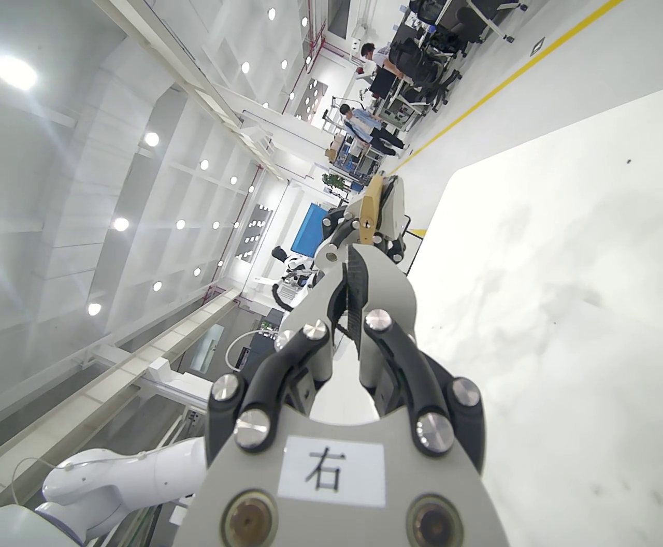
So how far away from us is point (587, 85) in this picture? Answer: 1315 millimeters
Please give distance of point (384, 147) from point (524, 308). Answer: 6090 millimeters
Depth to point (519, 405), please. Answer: 262 millimeters
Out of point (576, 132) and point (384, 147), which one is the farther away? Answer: Point (384, 147)
